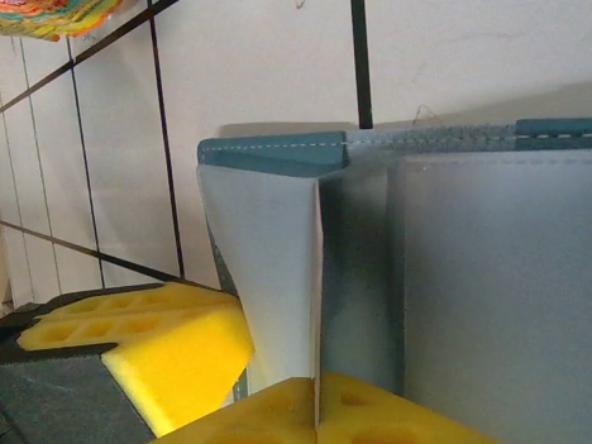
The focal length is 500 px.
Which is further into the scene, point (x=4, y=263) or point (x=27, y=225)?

point (x=4, y=263)

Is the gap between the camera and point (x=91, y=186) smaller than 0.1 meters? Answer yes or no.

No.

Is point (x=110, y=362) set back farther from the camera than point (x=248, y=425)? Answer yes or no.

Yes.

